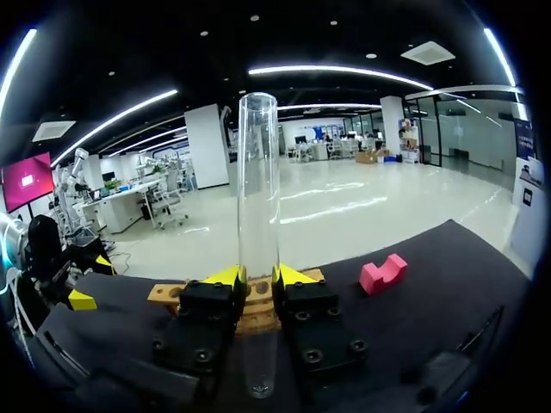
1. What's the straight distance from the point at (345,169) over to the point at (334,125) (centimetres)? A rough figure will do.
approx 187 centimetres
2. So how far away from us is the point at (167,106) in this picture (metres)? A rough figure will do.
The point at (167,106) sits about 3.83 metres away.
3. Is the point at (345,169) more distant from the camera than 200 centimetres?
yep
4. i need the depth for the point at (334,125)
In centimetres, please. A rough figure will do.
Roughly 548 centimetres from the viewpoint.
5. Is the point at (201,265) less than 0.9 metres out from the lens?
nope
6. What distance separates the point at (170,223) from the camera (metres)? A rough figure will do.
Its depth is about 2.93 metres.
